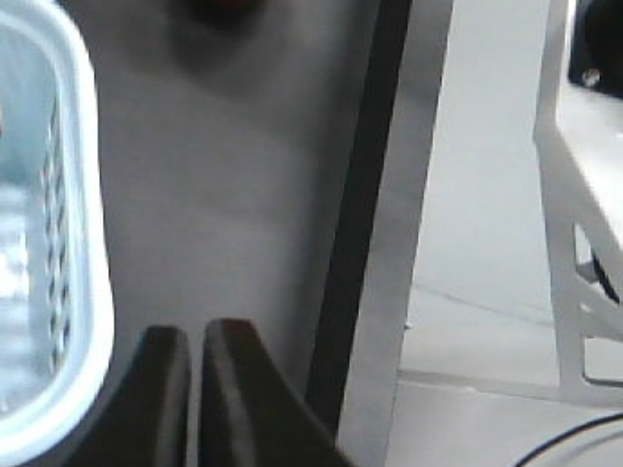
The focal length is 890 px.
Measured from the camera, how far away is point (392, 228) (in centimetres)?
50.1

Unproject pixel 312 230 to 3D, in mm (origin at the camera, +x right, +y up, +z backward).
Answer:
(0, 1, -525)

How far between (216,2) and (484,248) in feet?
3.052

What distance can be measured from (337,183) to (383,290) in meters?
0.079

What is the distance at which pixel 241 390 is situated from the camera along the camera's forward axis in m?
0.098

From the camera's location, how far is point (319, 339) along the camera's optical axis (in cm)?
49.9

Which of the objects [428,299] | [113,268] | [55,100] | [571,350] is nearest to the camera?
[55,100]

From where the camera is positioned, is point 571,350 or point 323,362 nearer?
point 323,362

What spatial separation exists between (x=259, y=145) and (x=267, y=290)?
90 millimetres

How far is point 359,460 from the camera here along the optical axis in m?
0.457

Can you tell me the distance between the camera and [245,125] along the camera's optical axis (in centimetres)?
54.0

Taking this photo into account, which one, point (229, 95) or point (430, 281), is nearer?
point (229, 95)

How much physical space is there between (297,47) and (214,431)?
0.492m

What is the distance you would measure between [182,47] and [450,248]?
91.6 cm

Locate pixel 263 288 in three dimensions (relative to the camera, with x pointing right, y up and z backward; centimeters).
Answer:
(-2.7, -3.1, -50.7)

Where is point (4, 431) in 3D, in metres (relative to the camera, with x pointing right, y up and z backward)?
(-0.106, -0.069, -0.309)

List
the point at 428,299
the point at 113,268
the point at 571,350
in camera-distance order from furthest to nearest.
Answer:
the point at 428,299 → the point at 571,350 → the point at 113,268

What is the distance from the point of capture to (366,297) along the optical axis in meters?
0.487

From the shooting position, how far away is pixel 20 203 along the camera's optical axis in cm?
47.6

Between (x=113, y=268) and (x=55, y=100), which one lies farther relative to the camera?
(x=113, y=268)

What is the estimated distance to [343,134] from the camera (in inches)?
21.74

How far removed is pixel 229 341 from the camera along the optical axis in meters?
0.112

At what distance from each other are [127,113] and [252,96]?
78mm
